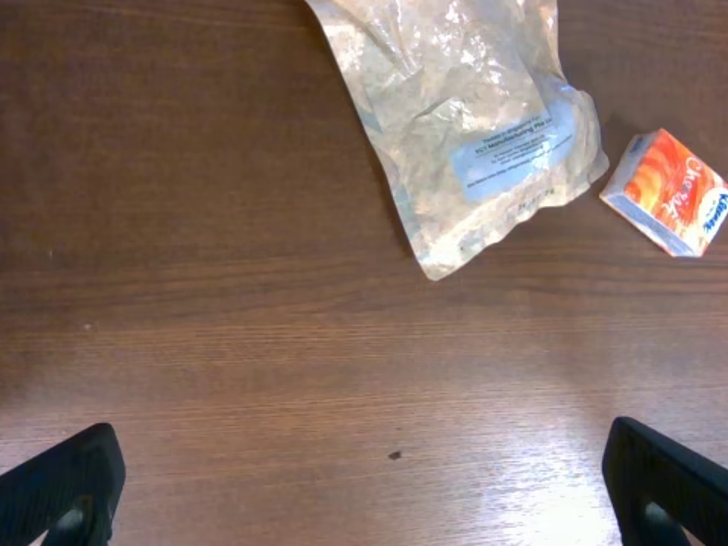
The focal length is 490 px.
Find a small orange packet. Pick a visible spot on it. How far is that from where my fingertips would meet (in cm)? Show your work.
Where the fingertips would meet: pixel (362, 448), depth ≈ 9.5 cm
Small orange packet: pixel (666, 191), depth ≈ 30.9 cm
Forward = object depth - fingertip depth = 30.9 - 9.5 = 21.4 cm
Right of the fingertips ≈ 19.0 cm
Down from the fingertips ≈ -8.6 cm
Distance = √(forward² + right² + down²) = √(21.4² + 19.0² + (-8.6)²) = 29.9 cm
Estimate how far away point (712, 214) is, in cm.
31.7
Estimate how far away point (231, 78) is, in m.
0.290
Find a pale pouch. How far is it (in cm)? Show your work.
Position in the image: (481, 126)
Opposite edges: (370, 141), (558, 60)
Apparent size = √((558 - 370)² + (141 - 60)²) = 205 px
True size ≈ 12.6 cm
Distance from the camera = focal length × true size / apparent size = 490 × 12.6 / 205 = 30.1 cm
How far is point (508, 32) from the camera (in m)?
0.287
